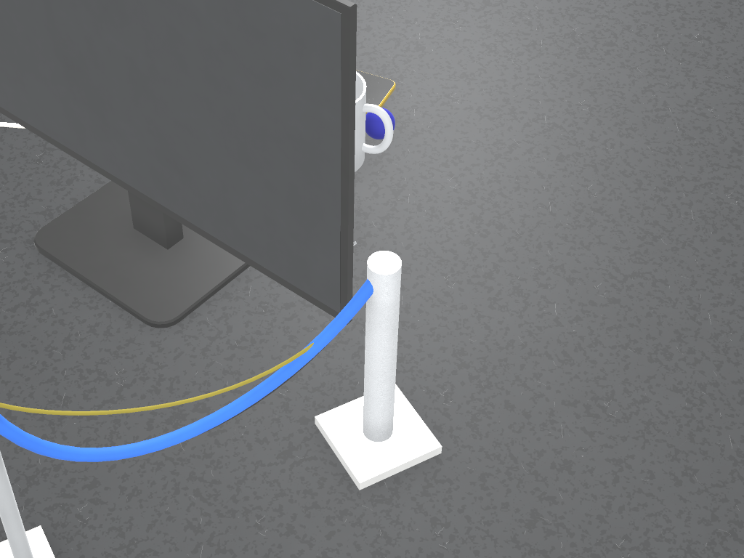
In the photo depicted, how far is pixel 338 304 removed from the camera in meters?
1.230

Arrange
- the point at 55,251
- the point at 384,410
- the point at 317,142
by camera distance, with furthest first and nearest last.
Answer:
the point at 55,251
the point at 384,410
the point at 317,142

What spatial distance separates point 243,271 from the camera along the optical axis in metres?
1.401

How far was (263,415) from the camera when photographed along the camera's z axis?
1262 millimetres

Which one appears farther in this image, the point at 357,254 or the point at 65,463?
the point at 357,254

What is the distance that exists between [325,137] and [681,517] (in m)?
0.490

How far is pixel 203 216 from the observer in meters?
1.302

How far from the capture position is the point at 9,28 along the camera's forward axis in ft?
4.405

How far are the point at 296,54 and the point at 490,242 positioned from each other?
46.3cm

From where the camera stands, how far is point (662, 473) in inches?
48.12

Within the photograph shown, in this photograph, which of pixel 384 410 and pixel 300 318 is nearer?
pixel 384 410

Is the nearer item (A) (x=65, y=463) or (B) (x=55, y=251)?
(A) (x=65, y=463)

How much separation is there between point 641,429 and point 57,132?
71.0 cm

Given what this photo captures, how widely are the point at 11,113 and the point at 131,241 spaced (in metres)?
0.209

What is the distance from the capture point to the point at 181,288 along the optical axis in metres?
1.371

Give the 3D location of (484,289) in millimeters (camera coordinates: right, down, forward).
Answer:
(124, 12, 1393)

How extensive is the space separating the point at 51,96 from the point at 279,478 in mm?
494

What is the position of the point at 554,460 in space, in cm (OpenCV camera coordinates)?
(17.9, 17.7, 123.1)

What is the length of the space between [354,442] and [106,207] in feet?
1.466

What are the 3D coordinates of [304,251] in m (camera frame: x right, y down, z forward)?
(-0.065, -0.026, 1.216)

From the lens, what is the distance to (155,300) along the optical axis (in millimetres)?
1357

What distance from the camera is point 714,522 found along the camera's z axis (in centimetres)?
118.4

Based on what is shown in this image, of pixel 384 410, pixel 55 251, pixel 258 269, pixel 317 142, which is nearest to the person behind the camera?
pixel 317 142
